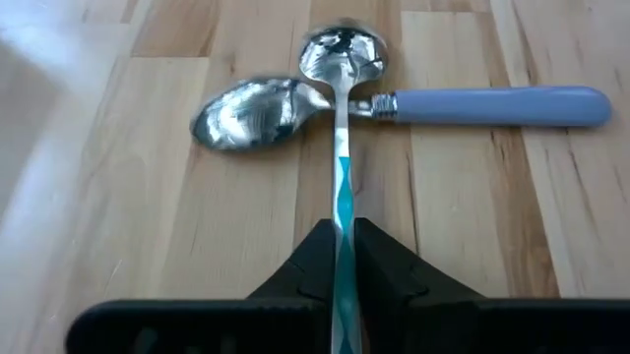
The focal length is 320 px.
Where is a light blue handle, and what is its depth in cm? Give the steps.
Pixel: (543, 106)
Opposite edges: (503, 88), (503, 125)
Size in pixels = 125 - 88 = 37 px
Physical size: about 1.3 cm
Depth = focal length * physical size / size in pixels = 320 * 1.3 / 37 = 11.2 cm
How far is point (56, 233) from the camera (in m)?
0.105
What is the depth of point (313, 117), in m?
0.118
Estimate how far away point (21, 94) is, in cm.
12.4
